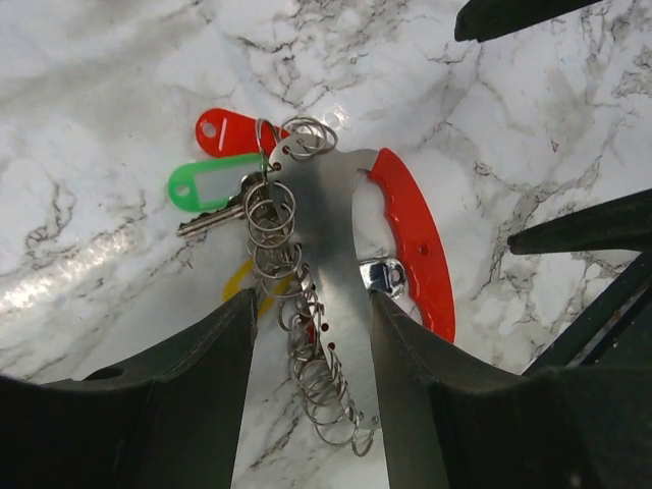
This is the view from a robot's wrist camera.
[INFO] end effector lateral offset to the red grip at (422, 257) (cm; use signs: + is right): 5.8
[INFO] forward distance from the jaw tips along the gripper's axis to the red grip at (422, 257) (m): 0.057
